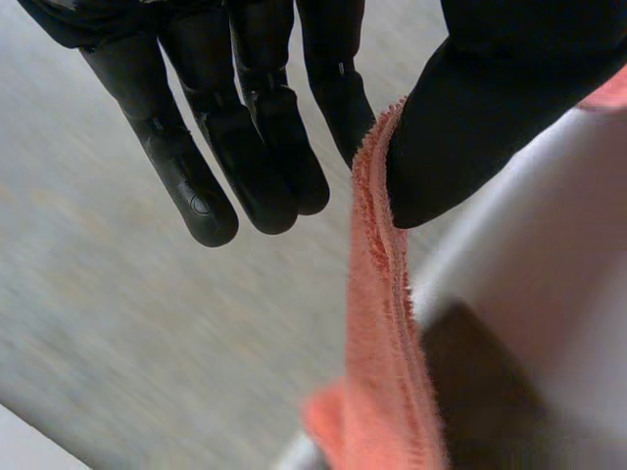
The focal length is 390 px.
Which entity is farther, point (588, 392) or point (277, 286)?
point (277, 286)

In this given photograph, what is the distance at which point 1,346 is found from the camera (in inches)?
21.23

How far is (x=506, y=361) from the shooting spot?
1.026 feet

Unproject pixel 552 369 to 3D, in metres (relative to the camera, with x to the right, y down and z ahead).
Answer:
(0.171, 0.095, 0.275)

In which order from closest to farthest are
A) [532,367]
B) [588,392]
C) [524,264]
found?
[588,392], [532,367], [524,264]

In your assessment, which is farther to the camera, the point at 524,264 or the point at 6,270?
the point at 6,270

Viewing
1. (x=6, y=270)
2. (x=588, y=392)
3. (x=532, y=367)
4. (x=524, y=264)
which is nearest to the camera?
(x=588, y=392)

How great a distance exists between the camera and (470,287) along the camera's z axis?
452 mm

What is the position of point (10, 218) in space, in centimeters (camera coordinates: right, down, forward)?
(-43.6, -2.8, 54.6)

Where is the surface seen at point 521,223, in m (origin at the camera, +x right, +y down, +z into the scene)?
(0.246, -0.017, 0.453)

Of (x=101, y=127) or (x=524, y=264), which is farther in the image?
(x=101, y=127)

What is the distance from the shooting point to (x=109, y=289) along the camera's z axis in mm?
562

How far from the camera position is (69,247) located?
0.556 metres

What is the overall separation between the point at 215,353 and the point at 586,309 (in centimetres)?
47.7

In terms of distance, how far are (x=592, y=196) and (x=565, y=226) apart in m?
0.039

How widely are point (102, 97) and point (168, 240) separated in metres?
0.235

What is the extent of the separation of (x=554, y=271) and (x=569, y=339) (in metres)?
0.084

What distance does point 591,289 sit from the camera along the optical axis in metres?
0.297

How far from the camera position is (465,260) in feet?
1.679

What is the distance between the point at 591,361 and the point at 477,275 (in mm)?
206

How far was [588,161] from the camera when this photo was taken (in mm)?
424

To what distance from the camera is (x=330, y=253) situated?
612mm

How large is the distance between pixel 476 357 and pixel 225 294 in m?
0.371
